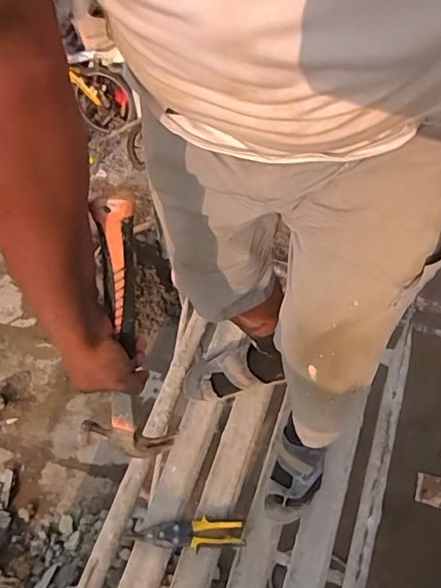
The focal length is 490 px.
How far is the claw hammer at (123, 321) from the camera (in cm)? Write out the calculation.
Edge pixels: (92, 202), (135, 457)
True size parallel to the image plane ≈ 26.8 cm
Apparent size = √((135 − 92)² + (457 − 202)²) = 259 px
Depth = focal length × true size ÷ apparent size = 490 × 26.8 ÷ 259 = 50.7 cm
